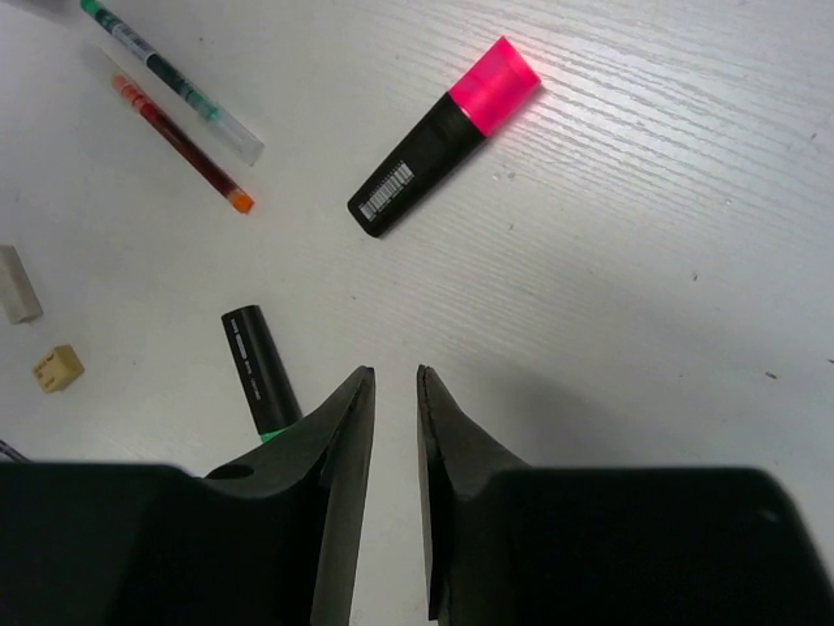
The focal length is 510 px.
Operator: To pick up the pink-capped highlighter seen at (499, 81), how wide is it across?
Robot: Roughly 0.026 meters
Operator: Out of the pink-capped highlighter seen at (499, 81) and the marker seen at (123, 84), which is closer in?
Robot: The pink-capped highlighter
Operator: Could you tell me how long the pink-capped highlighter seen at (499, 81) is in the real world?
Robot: Roughly 0.103 meters
